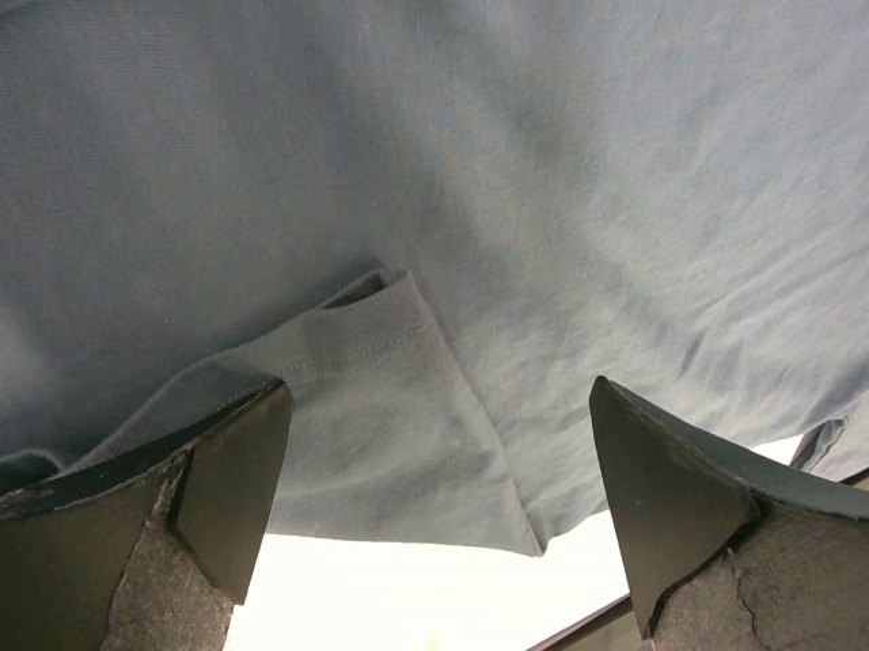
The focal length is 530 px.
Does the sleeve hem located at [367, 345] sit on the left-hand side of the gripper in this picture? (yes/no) Yes
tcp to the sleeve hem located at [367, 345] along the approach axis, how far That'd be 1.2cm.
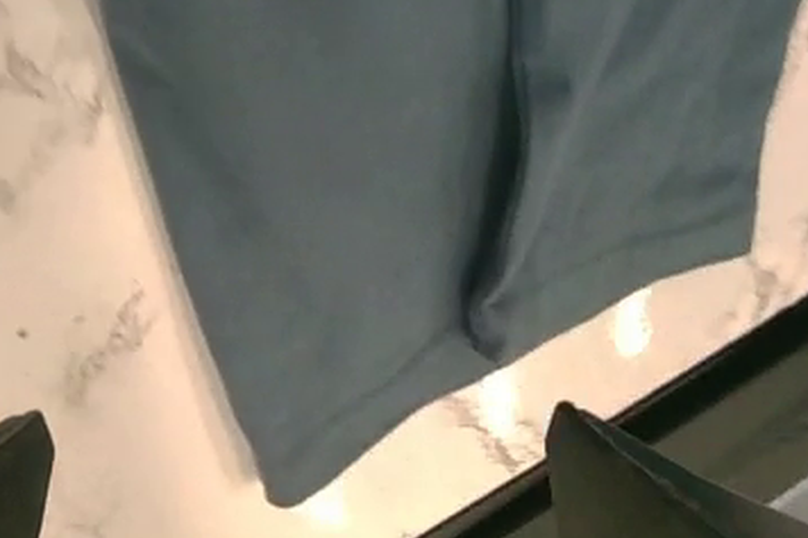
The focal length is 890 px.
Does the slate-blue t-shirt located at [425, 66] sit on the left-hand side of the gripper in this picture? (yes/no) No
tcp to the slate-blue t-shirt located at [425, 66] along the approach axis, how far That'd be 13.1cm.
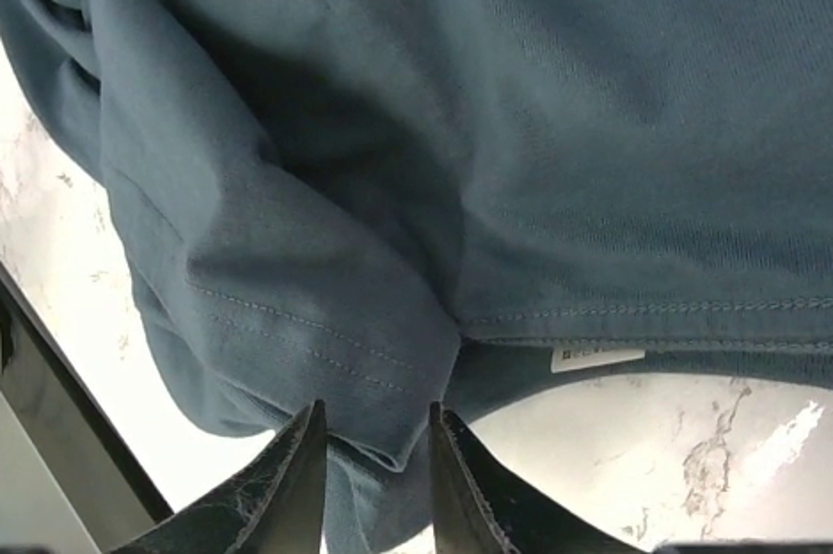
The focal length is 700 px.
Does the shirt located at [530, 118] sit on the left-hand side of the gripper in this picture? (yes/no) No
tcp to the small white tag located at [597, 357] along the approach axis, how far That'd be 2.3cm.
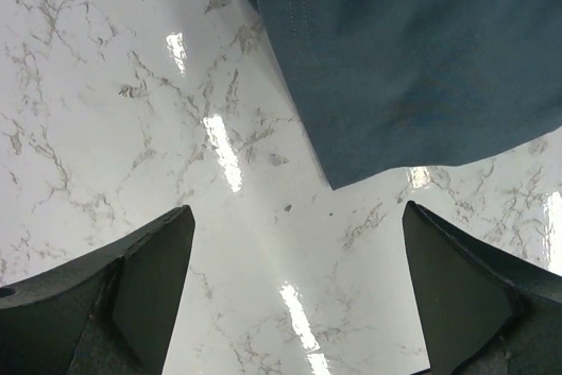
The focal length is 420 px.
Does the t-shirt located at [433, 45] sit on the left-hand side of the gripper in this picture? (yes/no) No
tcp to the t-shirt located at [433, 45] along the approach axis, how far That'd be 10.4cm.
